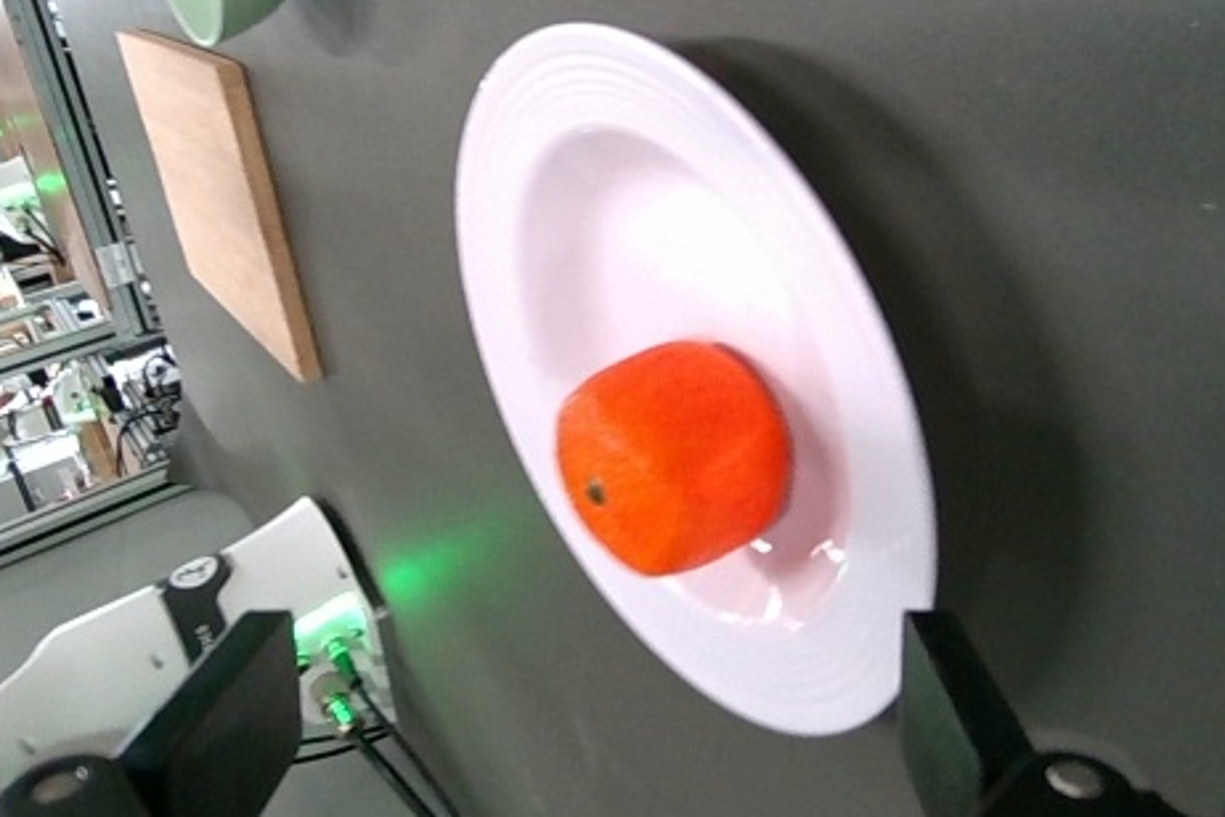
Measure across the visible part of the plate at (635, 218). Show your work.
True size ≈ 20.6 cm
Edge pixels: (526, 37), (866, 718)
Size in the image = sqrt((866 - 526)^2 + (718 - 37)^2) = 761 px
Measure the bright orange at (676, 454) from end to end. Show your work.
True size ≈ 6.7 cm
Edge pixels: (574, 506), (776, 405)
Size in the image = sqrt((776 - 574)^2 + (506 - 405)^2) = 226 px
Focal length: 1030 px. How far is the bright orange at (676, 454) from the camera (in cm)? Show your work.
Distance from the camera = focal length * true size / size in the image = 1030 * 6.7 / 226 = 30.5 cm
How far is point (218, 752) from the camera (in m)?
0.123
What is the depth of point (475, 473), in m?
0.550
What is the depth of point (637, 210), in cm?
31.6
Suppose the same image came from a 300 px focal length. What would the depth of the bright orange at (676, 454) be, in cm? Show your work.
Distance from the camera = focal length * true size / size in the image = 300 * 6.7 / 226 = 8.9 cm
